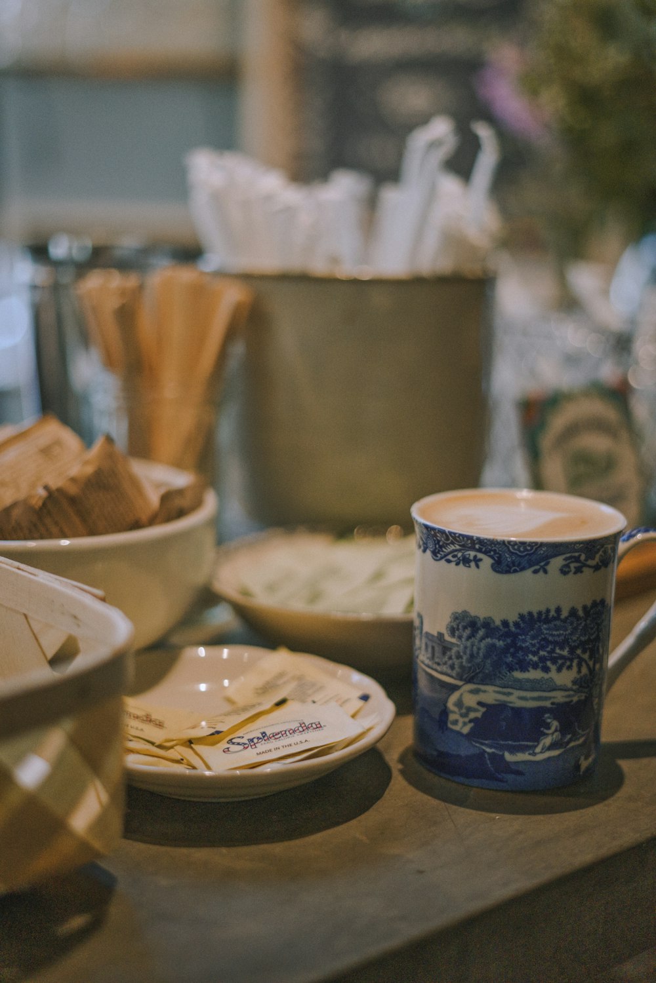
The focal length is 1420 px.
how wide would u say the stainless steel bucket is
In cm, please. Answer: 16.7
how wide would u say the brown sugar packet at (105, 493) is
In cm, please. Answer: 4.7
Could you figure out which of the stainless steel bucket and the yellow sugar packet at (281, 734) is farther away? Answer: stainless steel bucket
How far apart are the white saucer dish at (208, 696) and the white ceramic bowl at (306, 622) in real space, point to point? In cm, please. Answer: 5.9
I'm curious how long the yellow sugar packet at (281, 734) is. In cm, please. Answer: 5.9
